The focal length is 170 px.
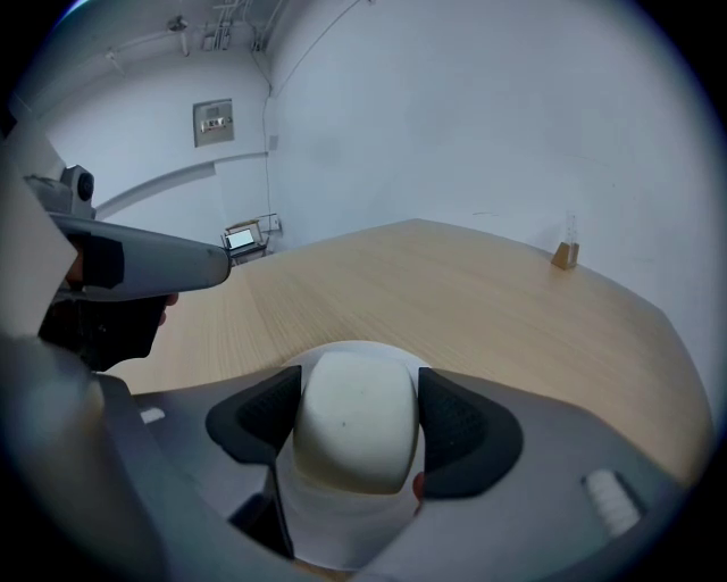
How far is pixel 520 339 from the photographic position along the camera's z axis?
166 millimetres

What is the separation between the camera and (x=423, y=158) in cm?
53.0

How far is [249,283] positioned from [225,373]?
214 mm

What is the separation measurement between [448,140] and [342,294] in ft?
2.02

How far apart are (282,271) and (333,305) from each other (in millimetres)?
183

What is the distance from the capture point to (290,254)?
437mm

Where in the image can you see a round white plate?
(333,524)

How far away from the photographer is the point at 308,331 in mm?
215

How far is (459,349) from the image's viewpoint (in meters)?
0.17

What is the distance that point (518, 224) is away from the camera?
1.281 feet

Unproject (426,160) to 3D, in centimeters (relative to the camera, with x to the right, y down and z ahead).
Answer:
(23.3, -46.6, 52.6)

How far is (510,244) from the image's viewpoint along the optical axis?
38.9cm

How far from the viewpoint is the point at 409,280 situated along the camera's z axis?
0.970 ft

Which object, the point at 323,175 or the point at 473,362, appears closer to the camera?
the point at 473,362

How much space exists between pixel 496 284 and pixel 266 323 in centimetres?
38.2

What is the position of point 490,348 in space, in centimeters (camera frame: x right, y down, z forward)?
(14.7, 7.0, 16.7)

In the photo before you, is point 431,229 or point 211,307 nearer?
point 211,307

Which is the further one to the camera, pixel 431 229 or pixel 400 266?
pixel 431 229
